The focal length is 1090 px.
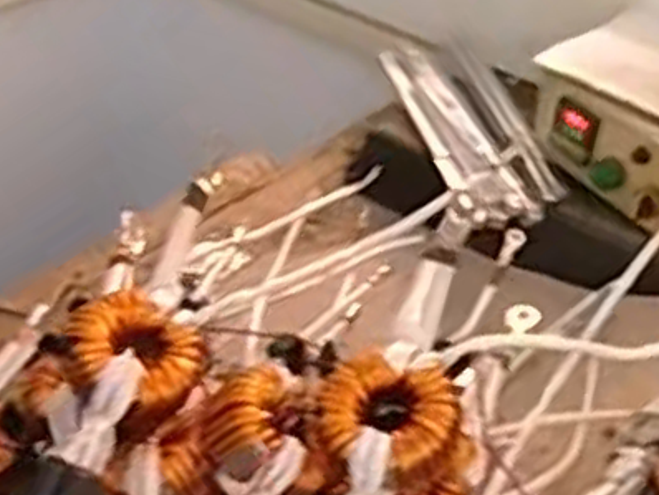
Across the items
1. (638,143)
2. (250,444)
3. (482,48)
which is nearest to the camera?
(250,444)

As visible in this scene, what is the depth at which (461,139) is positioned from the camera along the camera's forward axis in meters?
1.018

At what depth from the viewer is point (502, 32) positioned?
1168 mm

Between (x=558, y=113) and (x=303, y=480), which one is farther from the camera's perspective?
(x=558, y=113)

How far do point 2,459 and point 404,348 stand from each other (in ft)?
0.909

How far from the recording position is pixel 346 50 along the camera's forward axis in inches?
57.74

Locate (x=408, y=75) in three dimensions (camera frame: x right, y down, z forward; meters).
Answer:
(0.080, -0.176, 1.105)

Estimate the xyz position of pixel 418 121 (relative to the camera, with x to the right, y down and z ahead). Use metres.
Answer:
(0.085, -0.121, 1.043)

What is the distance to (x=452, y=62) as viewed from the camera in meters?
1.193

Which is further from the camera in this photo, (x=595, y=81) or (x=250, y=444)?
(x=595, y=81)

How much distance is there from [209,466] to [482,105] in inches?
25.86

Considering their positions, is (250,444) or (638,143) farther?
(638,143)

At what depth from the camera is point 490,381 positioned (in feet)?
2.373

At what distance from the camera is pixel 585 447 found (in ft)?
2.558

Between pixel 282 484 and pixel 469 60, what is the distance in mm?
698

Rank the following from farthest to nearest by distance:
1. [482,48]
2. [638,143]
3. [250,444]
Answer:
1. [482,48]
2. [638,143]
3. [250,444]

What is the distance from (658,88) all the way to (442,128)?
0.199 metres

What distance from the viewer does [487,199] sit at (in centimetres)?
92.6

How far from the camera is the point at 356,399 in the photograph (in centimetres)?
62.1

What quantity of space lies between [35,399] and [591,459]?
383 millimetres

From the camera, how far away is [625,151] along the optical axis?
93.1 cm

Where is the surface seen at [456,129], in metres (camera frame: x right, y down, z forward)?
(0.120, -0.111, 1.026)

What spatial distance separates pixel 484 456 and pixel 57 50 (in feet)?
3.078
